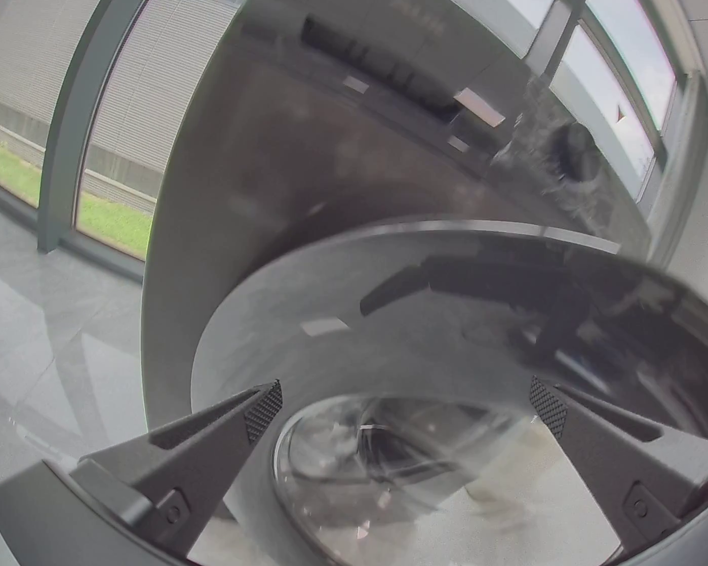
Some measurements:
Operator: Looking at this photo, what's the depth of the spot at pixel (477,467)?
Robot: The spot at pixel (477,467) sits about 41.5 cm away.
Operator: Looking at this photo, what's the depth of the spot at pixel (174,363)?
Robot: The spot at pixel (174,363) sits about 22.4 cm away.
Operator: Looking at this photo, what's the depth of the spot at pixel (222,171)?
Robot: The spot at pixel (222,171) sits about 16.2 cm away.
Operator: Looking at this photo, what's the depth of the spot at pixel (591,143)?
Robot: The spot at pixel (591,143) sits about 16.3 cm away.
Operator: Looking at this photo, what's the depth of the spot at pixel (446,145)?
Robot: The spot at pixel (446,145) sits about 16.4 cm away.
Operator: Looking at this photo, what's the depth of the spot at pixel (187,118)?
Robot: The spot at pixel (187,118) sits about 14.2 cm away.
